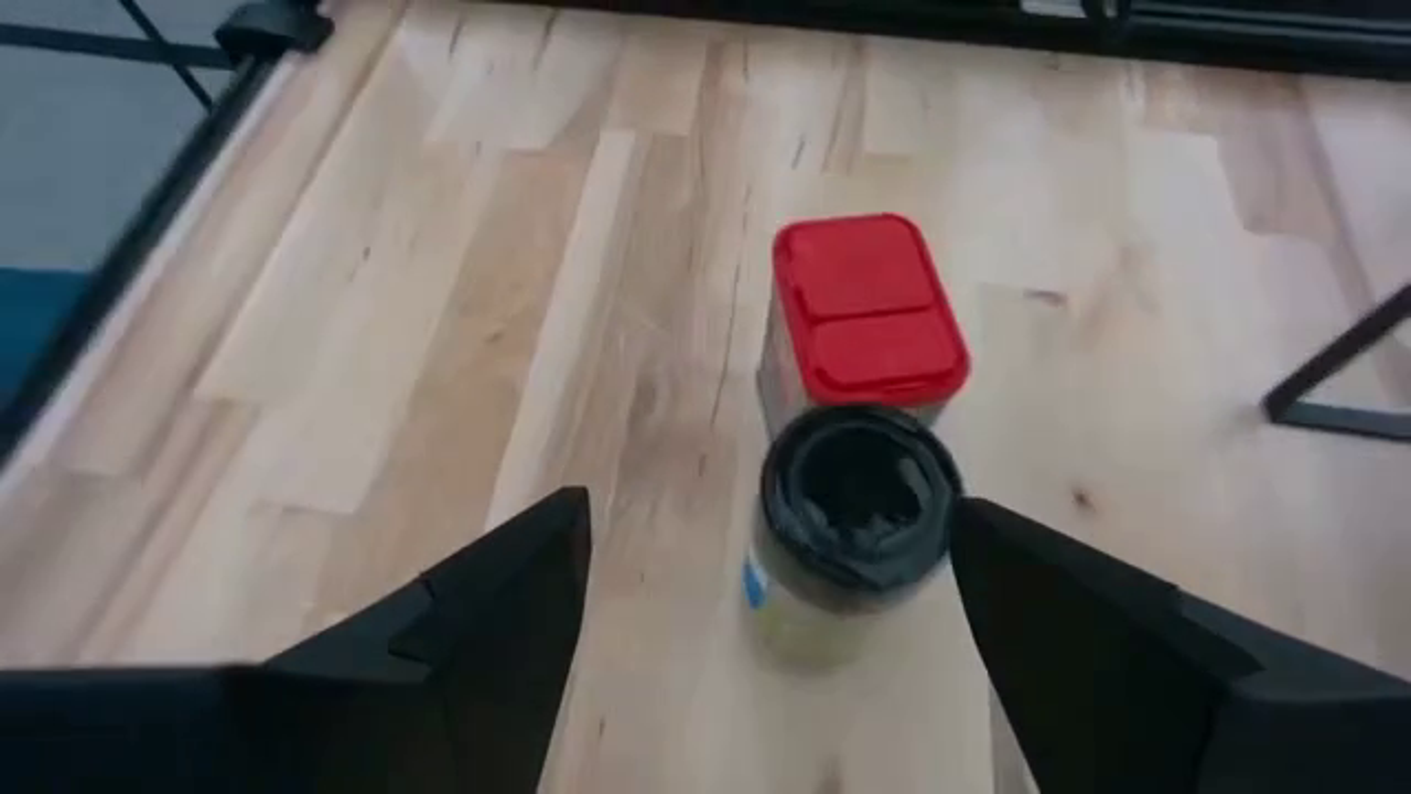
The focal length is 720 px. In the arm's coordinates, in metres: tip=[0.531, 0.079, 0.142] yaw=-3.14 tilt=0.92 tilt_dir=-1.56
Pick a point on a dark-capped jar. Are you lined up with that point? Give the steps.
Dark-capped jar: pixel (858, 519)
Going straight down, the gripper lands at: (744, 696)
Error right in the picture ≈ 0.020 m
Error up in the picture ≈ 0.016 m
Picture right, in the arm's axes = (cos(yaw), sin(yaw)) = (cos(-3.14), sin(-3.14)) = (-1.000, -0.002)
Picture up, in the arm's axes = (-sin(yaw), cos(yaw)) = (0.002, -1.000)
Move = error right × picture right + error up × picture up = 0.020 × (-1.000, -0.002) + 0.016 × (0.002, -1.000) = (-0.020, -0.016) m
Goal = tip + move = (0.531, 0.079) + (-0.020, -0.016) = (0.511, 0.063) m
Distance to move = √((-0.020)² + (-0.016)²) = 0.026 m
Lined up (within 0.02 m)? 0.026 ≥ 0.02, so no
